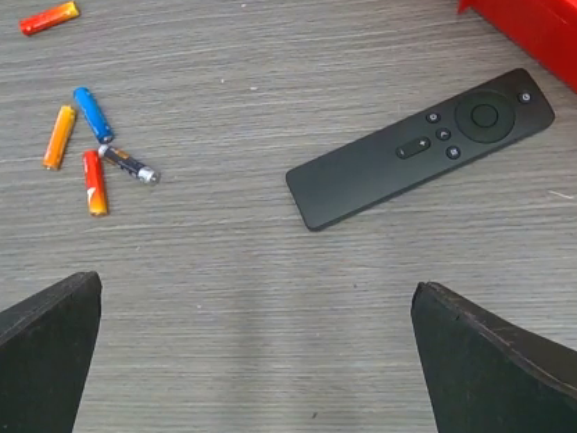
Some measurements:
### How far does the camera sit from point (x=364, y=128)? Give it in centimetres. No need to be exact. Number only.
33

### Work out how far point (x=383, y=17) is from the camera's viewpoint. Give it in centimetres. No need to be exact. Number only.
35

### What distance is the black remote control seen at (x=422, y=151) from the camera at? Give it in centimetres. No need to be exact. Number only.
31

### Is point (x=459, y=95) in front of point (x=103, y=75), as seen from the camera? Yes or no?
Yes

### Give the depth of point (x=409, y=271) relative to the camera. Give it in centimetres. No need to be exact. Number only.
30

